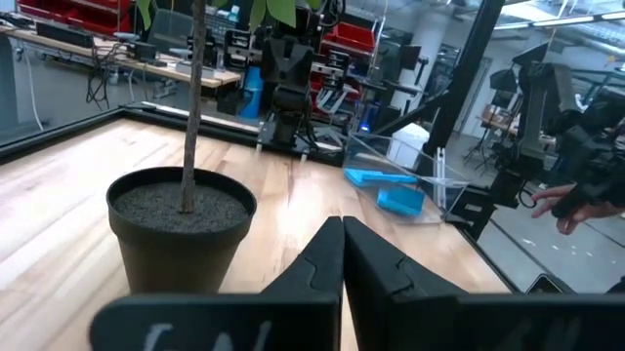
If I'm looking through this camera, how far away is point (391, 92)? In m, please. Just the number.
3.620
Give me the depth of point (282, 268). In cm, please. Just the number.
37.4
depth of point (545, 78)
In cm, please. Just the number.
75.8
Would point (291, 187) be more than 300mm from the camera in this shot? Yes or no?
yes
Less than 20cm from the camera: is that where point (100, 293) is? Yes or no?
no
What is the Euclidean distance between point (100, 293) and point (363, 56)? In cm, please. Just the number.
459.2
